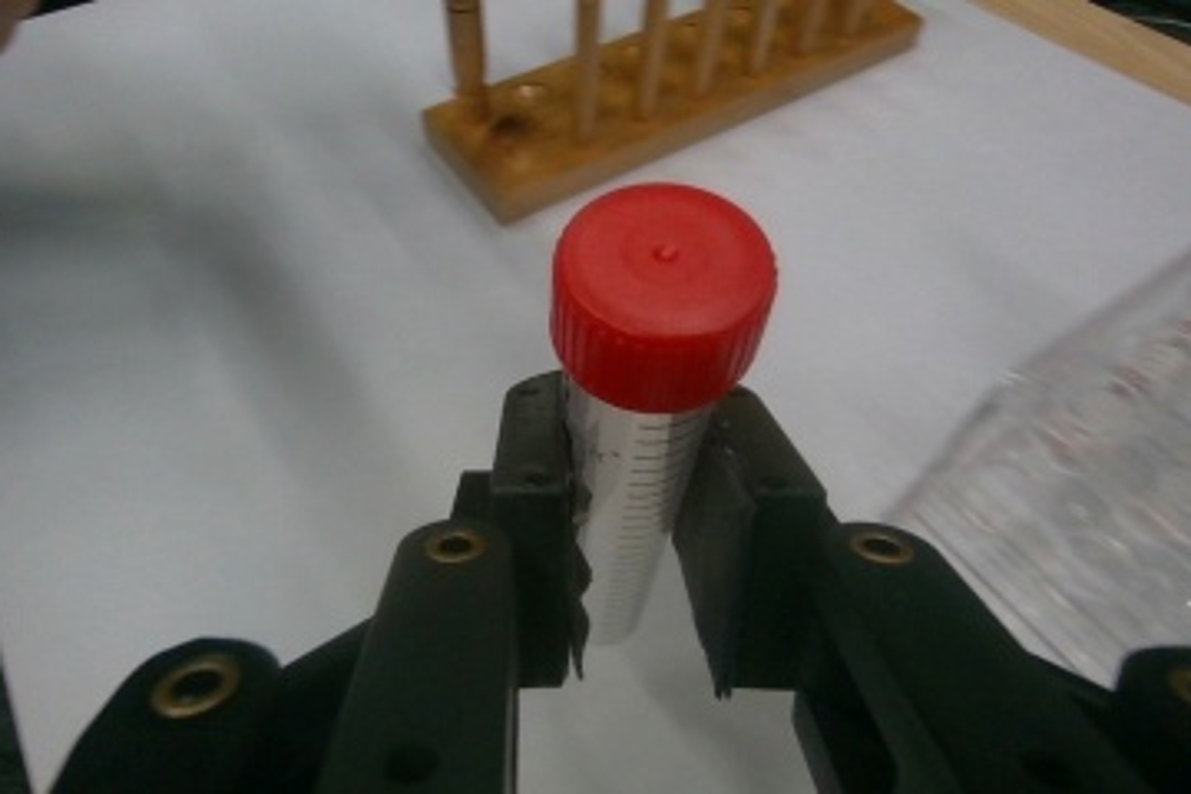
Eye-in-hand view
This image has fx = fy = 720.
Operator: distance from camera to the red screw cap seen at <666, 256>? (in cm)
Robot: 6.7 centimetres
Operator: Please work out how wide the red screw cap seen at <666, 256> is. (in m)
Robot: 0.020 metres
